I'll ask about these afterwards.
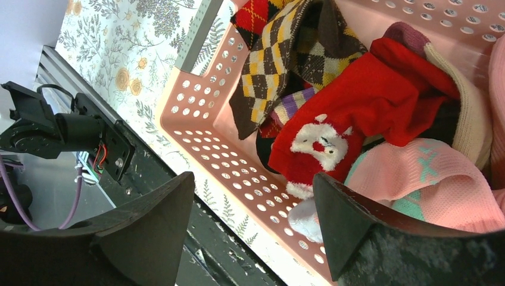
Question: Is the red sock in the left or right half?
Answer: Right

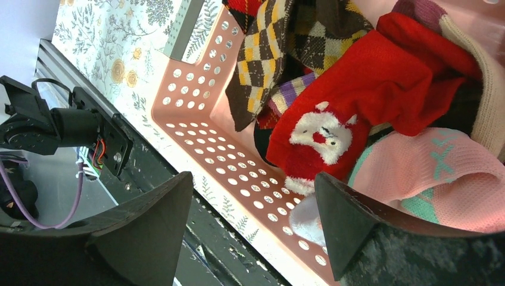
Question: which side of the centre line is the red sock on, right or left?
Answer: Right

